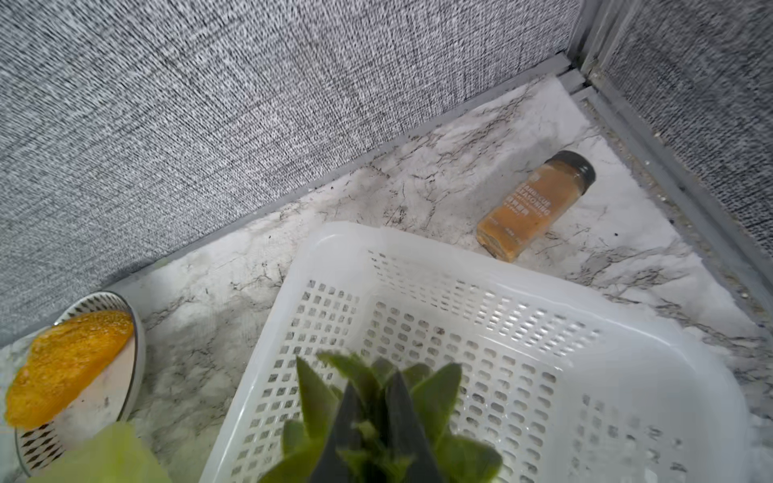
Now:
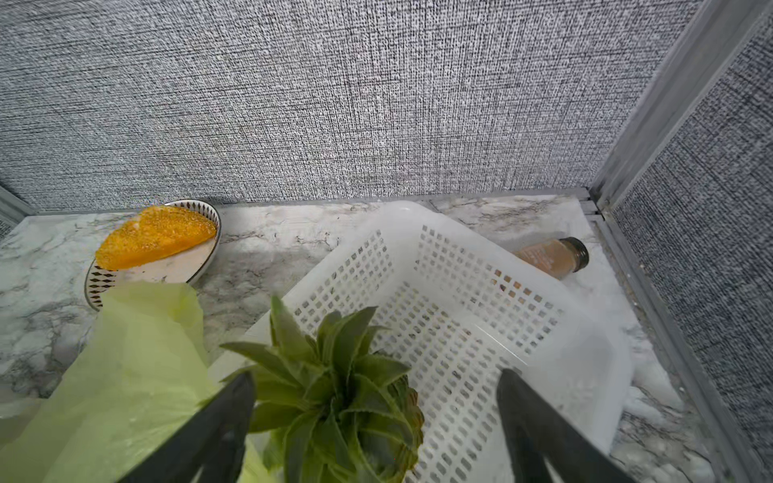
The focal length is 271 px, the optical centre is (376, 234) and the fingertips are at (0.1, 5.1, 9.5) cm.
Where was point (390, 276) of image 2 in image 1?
[358, 306]
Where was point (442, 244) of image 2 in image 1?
[401, 265]
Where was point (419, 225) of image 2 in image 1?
[363, 250]
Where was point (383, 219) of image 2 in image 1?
[315, 255]
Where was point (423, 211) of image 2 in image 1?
[359, 233]
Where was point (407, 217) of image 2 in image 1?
[342, 245]
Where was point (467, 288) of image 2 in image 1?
[456, 302]
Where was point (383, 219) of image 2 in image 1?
[315, 255]
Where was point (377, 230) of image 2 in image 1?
[310, 278]
